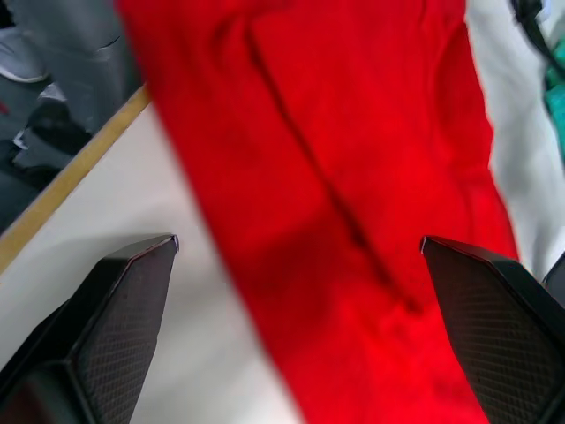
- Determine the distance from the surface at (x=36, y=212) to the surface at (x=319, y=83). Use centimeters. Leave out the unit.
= 9.6
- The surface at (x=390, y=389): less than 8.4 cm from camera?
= no
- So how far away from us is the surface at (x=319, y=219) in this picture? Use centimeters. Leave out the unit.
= 12.7
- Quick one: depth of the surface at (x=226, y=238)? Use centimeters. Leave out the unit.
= 11.1
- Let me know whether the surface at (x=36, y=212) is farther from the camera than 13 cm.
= no
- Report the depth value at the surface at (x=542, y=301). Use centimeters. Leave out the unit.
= 6.3
